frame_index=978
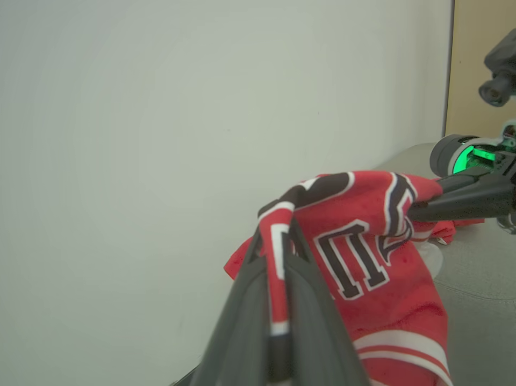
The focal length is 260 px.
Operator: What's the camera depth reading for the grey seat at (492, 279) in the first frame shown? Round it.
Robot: 40 cm
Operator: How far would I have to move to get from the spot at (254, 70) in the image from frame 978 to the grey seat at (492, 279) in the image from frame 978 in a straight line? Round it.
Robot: 59 cm
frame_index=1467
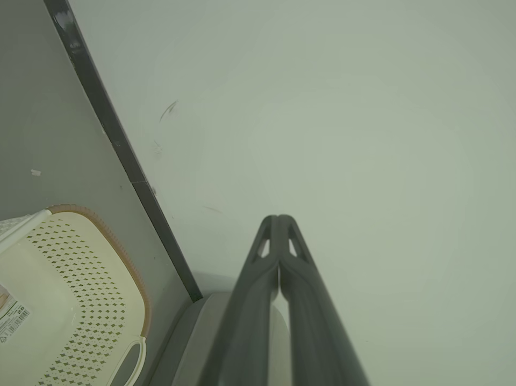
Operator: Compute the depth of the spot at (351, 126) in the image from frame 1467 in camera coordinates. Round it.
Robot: 47 cm
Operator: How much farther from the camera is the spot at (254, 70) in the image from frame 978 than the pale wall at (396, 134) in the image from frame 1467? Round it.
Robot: 11 cm
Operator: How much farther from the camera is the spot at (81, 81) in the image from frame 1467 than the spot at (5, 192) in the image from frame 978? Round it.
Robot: 18 cm
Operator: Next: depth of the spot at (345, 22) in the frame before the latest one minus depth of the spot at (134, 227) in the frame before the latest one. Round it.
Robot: 23 cm
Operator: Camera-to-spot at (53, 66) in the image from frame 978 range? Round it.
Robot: 35 cm
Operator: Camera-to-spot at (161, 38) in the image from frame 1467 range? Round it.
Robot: 48 cm
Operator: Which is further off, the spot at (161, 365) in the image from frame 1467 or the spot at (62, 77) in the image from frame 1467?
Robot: The spot at (161, 365) in the image from frame 1467
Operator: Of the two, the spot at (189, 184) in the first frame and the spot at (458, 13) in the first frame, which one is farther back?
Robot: The spot at (458, 13) in the first frame
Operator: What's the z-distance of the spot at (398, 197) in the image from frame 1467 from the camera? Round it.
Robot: 51 cm
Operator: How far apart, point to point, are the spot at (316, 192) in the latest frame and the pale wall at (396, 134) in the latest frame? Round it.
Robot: 19 cm
